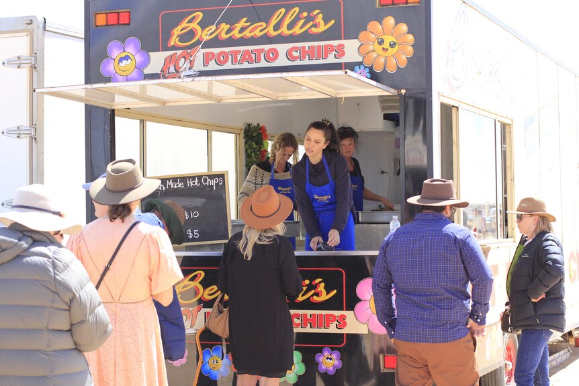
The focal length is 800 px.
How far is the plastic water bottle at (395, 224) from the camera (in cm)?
548.8
